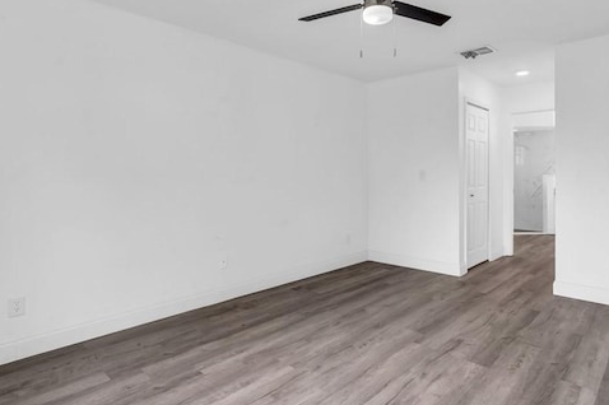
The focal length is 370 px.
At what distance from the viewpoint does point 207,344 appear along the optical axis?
2.95m

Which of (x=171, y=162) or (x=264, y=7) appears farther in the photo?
(x=171, y=162)

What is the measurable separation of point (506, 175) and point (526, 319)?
287 cm

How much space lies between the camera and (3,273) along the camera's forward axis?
8.92 feet

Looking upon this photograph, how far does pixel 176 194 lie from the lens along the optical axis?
3.49 meters

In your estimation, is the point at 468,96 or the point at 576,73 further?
the point at 468,96

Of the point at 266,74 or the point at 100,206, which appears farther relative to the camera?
the point at 266,74

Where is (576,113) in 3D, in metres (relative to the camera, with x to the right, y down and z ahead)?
(2.74, -0.89, 3.42)

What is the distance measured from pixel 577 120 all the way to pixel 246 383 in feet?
12.4

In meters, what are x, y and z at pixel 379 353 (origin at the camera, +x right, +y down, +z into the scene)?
(0.54, 1.07, 2.68)

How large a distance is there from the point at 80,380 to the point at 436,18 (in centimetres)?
325

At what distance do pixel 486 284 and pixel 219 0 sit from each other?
3.92 metres

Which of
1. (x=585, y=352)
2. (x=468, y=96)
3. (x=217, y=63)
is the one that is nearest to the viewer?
(x=585, y=352)

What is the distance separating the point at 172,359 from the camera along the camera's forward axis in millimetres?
2736

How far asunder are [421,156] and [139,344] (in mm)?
3697

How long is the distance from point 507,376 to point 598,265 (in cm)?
200

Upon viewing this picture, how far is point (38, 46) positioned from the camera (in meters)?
2.76

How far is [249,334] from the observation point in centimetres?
309

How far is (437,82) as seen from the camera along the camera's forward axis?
14.7 feet

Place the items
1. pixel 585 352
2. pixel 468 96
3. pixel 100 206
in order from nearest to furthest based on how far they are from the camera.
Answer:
pixel 585 352, pixel 100 206, pixel 468 96

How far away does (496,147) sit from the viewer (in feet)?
17.2

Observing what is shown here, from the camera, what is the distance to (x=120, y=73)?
10.2ft

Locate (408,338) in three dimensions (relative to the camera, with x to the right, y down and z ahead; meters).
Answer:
(0.82, 1.05, 2.89)
